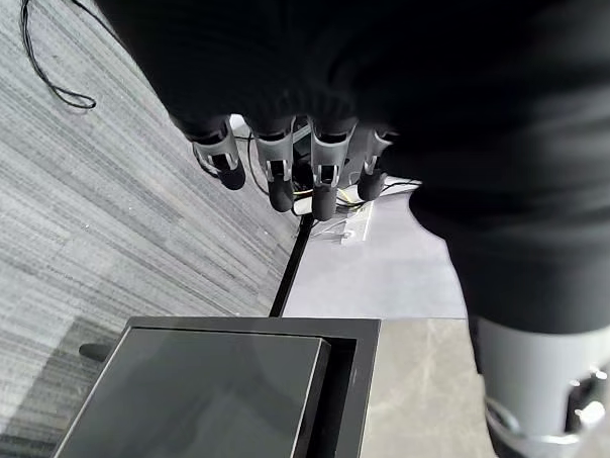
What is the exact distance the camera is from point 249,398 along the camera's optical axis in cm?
26.4

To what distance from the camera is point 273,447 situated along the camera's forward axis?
0.231 m

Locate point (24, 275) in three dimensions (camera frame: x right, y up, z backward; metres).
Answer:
(-0.480, -0.081, -0.549)

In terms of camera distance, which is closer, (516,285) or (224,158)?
(516,285)

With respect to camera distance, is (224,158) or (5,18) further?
(5,18)

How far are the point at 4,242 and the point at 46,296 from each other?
0.366 ft

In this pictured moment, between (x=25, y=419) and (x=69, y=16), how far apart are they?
2.410ft

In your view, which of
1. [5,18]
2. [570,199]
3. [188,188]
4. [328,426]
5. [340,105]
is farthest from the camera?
[188,188]

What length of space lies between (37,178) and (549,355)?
74.4 cm

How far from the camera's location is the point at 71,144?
62.3 centimetres

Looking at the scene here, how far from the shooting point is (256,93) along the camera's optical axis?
7.5 cm

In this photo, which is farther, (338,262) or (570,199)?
(338,262)

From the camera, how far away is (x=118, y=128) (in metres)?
0.690

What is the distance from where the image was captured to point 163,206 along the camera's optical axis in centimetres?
75.2

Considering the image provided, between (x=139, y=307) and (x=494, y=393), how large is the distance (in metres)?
0.743

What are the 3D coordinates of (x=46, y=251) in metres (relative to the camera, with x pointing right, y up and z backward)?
(-0.462, -0.041, -0.578)

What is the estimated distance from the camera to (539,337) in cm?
6.3

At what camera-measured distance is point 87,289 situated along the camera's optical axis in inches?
24.32

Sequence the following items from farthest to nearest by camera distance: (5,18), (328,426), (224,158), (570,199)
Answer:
(5,18) > (328,426) > (224,158) > (570,199)

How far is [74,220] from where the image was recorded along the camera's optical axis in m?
0.615

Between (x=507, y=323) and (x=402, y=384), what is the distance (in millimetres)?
176

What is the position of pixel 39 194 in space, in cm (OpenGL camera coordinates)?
(-46.9, 6.0, -57.8)

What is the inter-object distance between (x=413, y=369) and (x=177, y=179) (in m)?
0.717
